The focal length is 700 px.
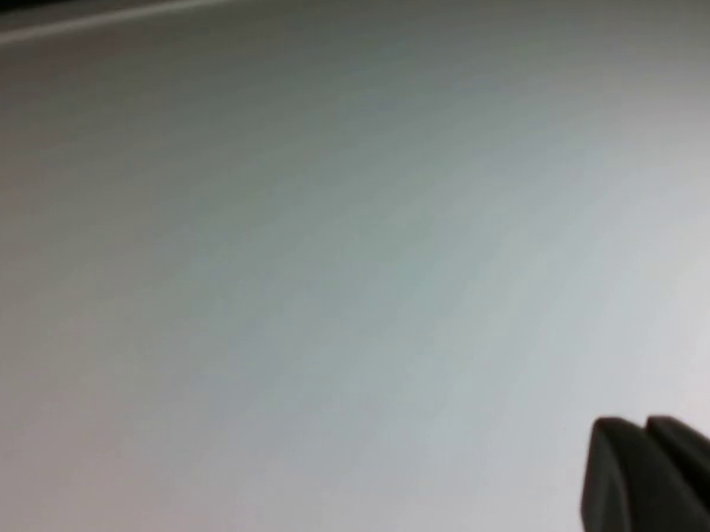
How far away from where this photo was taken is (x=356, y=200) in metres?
0.452

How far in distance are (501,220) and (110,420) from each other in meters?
0.255

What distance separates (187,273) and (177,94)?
0.177m

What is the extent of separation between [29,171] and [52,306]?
11.9 centimetres

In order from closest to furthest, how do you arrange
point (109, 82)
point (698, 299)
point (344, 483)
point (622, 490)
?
point (622, 490)
point (344, 483)
point (698, 299)
point (109, 82)

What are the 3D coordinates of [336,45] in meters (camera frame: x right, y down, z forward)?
(-0.015, -0.178, 0.574)

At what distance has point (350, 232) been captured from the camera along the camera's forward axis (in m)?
0.434

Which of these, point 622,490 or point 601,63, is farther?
point 601,63

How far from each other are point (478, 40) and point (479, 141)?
132 mm

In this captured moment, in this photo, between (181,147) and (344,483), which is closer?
(344,483)

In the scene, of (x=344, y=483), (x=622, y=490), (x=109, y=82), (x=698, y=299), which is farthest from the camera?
(x=109, y=82)

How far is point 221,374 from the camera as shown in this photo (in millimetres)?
367

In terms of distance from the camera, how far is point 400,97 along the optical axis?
526mm

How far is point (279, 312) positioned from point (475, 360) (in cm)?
11.1

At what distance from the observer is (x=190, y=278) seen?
1.339 ft

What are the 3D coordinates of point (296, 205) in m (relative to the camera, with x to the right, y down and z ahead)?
(-0.037, -0.038, 0.448)

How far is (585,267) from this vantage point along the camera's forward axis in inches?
16.49

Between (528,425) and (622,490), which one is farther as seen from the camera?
(528,425)

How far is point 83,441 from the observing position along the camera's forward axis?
1.126ft

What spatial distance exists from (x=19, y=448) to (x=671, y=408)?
32.3cm

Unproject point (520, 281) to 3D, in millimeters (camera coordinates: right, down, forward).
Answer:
(96, 9, 410)

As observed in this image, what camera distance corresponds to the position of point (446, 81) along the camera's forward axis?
1.776 ft

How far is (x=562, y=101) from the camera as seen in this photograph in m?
0.527
